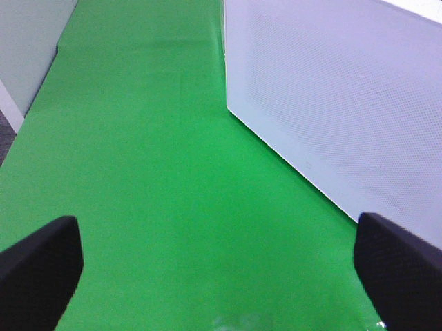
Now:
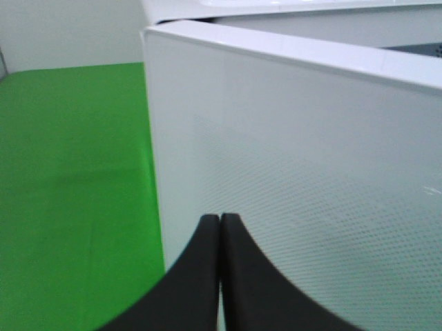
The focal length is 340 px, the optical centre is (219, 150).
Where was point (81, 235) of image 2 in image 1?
[172, 78]
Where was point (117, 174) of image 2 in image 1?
[194, 42]
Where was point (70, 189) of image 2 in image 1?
[162, 50]
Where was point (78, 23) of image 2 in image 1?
out of view
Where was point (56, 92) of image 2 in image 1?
out of view
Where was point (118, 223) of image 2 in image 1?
[196, 73]
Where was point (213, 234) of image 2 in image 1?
on the gripper
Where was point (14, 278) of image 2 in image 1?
[136, 97]
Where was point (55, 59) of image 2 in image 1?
out of view
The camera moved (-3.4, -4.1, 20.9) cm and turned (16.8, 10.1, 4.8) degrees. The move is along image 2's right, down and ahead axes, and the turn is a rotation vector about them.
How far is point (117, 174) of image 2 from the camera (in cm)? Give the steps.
Same point in image 1: (194, 42)
Lens distortion: small
With the camera's turn undone = (194, 42) rotated by (-16.8, -10.1, -4.8) degrees = (130, 149)
Disparity in y = 149 − 174 = -25 px
Pixels from centre = 149 − 150 = -1 px
Depth = (focal length × move down − pixels from centre × move ahead) / disparity = (340 × (-4.1) − (-1) × 20.9) / (-25) = (-1394 − (-20.9)) / (-25) = -1373.1 / (-25) = 54.9 cm
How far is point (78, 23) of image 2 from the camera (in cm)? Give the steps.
Same point in image 1: out of view, so can't triangulate
Depth ≈ 79.4 cm
